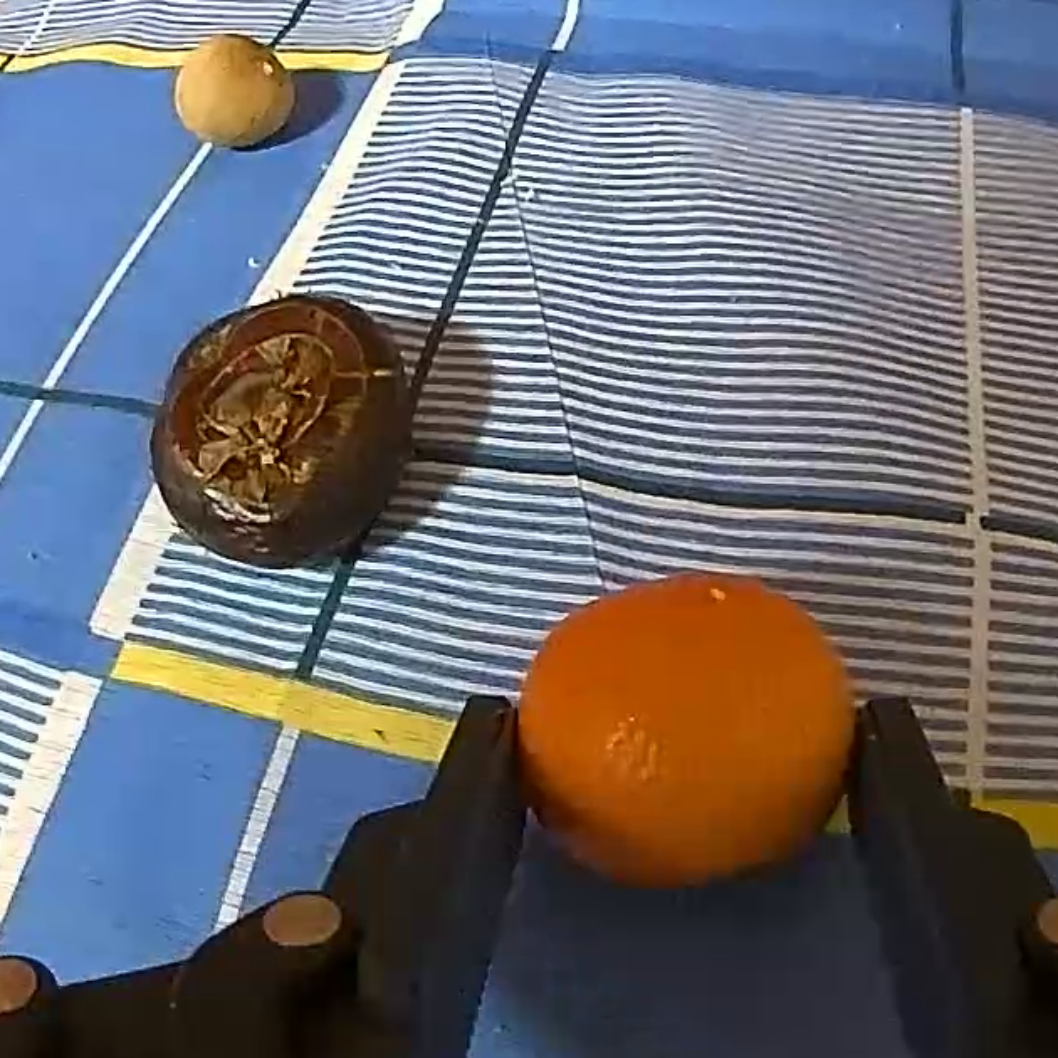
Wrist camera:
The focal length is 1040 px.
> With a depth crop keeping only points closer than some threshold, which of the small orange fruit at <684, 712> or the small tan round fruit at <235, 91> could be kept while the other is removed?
the small orange fruit
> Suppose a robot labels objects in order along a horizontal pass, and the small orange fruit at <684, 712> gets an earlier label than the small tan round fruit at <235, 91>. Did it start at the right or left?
right
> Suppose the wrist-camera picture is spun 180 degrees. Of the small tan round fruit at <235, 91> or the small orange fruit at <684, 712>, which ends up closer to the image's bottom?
the small tan round fruit
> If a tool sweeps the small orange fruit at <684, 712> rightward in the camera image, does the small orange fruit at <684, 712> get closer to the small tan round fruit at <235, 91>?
no
